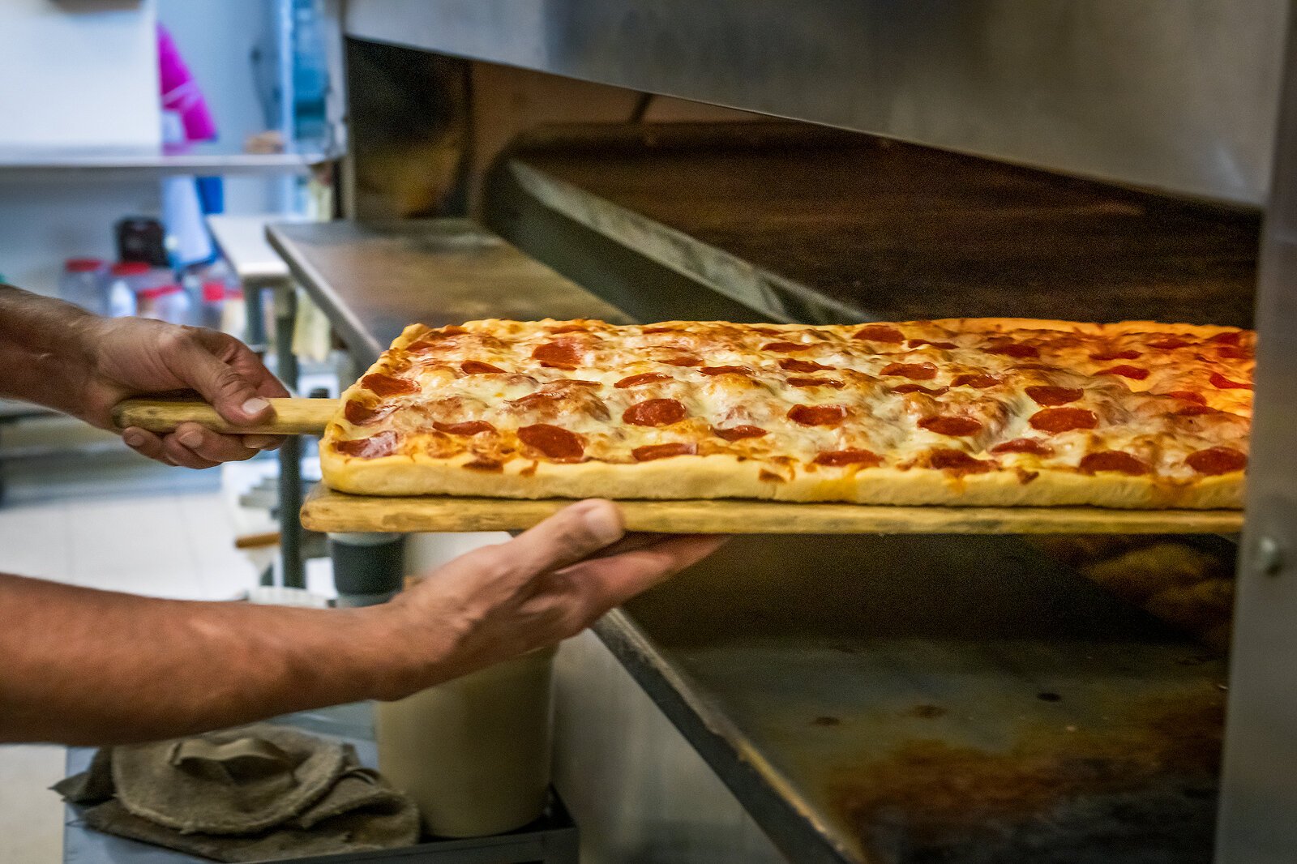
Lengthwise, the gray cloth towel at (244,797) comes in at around 30 cm.
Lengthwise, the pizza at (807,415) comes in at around 62 cm.
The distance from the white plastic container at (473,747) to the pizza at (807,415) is 53 cm.
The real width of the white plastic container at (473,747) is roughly 17 cm.
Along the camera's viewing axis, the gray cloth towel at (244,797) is 172 cm out.
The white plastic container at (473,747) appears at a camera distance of 176 cm.
